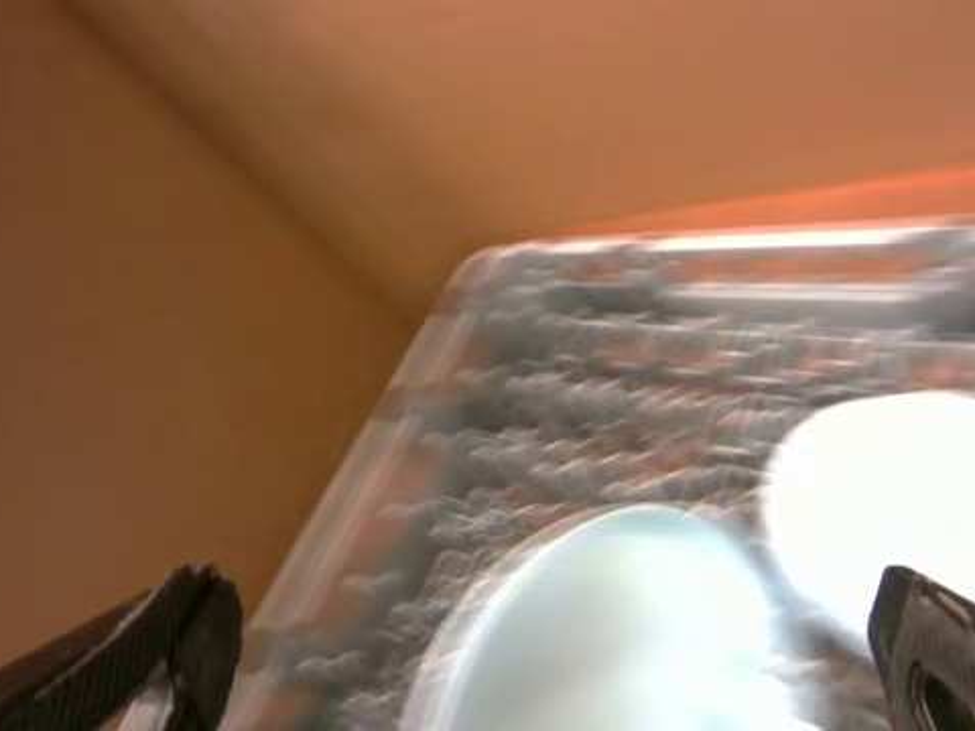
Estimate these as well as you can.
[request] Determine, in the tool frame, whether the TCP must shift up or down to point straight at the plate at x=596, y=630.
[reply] To aim directly at the plate at x=596, y=630, the end effector must shift, in its own frame, down.
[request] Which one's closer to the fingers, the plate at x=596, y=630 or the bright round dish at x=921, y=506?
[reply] Looks like the plate.
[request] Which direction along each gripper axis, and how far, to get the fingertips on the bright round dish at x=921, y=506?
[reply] It's 145 mm right, 91 mm down and 139 mm forward in the gripper's frame.
